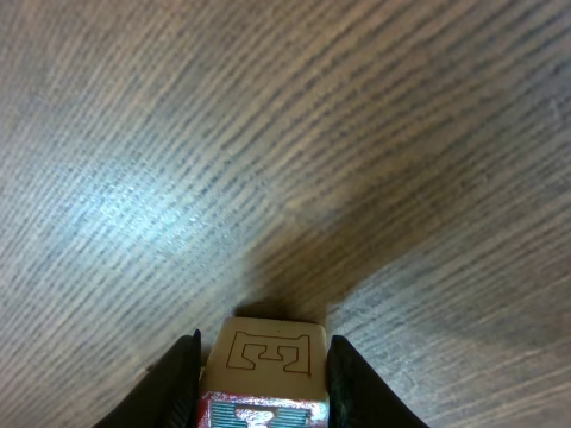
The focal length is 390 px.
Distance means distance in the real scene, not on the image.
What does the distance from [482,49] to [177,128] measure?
71 mm

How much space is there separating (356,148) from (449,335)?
0.057 metres

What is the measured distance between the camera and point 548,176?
86 mm

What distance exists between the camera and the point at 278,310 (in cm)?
11.3

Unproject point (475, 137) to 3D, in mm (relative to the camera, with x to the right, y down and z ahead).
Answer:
(41, -17, 86)

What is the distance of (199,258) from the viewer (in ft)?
0.367

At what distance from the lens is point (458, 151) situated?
88 mm

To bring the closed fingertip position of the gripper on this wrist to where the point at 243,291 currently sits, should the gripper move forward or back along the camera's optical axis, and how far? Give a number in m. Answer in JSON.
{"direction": "forward", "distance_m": 0.019}

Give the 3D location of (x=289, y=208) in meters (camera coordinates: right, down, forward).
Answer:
(0.001, -0.001, 0.101)

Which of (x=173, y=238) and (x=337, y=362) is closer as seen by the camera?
(x=337, y=362)

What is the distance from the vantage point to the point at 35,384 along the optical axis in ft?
0.497

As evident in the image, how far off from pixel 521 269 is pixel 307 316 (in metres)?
0.056

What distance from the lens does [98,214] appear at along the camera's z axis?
0.113 meters

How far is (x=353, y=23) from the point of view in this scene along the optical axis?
0.082 m

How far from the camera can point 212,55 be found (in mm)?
90

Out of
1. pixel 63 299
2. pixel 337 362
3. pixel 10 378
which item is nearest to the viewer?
pixel 337 362

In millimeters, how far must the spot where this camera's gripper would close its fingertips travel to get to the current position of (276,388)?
11

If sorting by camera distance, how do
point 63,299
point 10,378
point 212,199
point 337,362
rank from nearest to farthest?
point 337,362 → point 212,199 → point 63,299 → point 10,378

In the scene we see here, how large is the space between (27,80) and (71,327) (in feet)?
0.277

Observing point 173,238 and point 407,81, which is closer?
point 407,81

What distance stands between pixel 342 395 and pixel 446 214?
1.89 inches

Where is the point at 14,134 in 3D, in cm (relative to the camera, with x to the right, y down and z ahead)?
(-8.0, -2.3, 10.8)

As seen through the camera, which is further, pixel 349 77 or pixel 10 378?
pixel 10 378

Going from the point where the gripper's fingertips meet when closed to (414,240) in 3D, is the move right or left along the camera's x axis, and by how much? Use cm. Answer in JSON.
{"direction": "right", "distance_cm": 3.7}

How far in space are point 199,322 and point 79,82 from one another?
7.8cm

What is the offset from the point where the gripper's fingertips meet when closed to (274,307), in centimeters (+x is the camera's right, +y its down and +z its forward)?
(0.2, -0.7, 1.9)

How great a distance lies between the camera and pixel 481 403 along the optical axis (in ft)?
0.368
